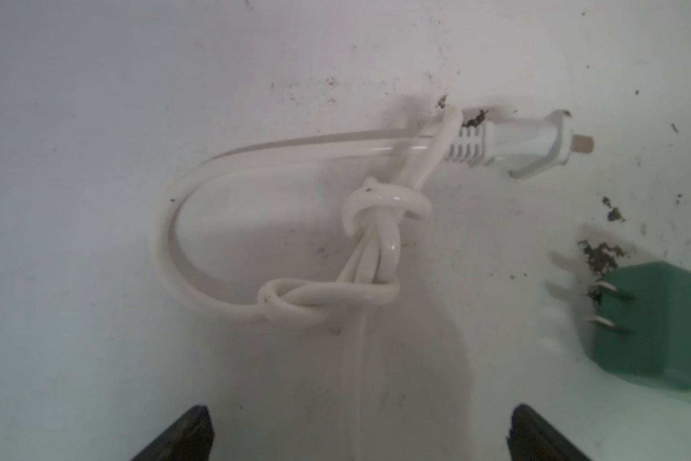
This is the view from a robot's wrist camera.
Input: Is the loose green plug seen at x=688, y=337 neither right of the centre nor in the exact middle of the photo?
Output: No
Input: Which way should a wrist camera swing, right or left, to re-center its view from the loose green plug seen at x=688, y=337 to the white plug seen at x=530, y=143?
Output: Left
Input: A curtain is lowered over the photo from its top edge. Which of the loose green plug seen at x=688, y=337 or the white plug seen at x=530, y=143 gets covered first?
Output: The white plug
Input: Drag the white plug seen at x=530, y=143 horizontally toward the nearest side edge of the frame. Which of its sides is at the front, left or right?
Output: Right
